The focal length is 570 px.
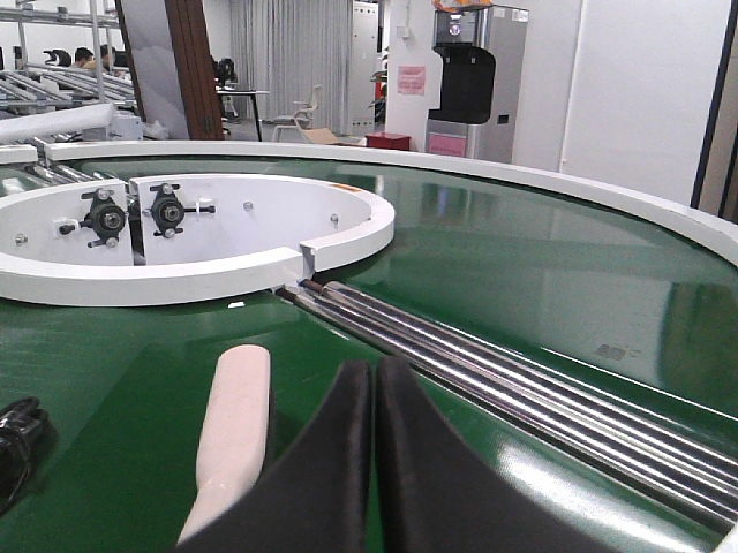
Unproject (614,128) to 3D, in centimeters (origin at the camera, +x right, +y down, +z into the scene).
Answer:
(139.1, -74.0, 327.4)

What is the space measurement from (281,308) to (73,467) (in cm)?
28.4

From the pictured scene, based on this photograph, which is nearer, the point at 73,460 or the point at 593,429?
the point at 73,460

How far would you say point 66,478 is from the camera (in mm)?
366

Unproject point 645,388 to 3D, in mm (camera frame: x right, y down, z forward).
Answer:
(238, 113, 497)

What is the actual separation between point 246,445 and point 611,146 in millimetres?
3411

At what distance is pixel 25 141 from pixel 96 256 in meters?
1.01

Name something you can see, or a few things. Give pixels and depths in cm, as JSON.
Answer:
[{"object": "broom", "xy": [236, 427], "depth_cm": 32.7}, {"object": "belt", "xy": [519, 265], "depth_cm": 80.6}]

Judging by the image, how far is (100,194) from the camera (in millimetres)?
1007

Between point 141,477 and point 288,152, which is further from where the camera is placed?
point 288,152

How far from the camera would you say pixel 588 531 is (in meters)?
0.34

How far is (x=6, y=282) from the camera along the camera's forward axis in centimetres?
60.4

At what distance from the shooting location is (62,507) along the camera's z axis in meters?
0.34

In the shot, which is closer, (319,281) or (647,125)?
(319,281)

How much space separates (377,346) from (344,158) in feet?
3.82

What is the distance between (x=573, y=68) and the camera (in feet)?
11.04

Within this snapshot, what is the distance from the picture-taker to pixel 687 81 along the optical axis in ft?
9.71

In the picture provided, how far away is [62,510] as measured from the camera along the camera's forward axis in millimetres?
341
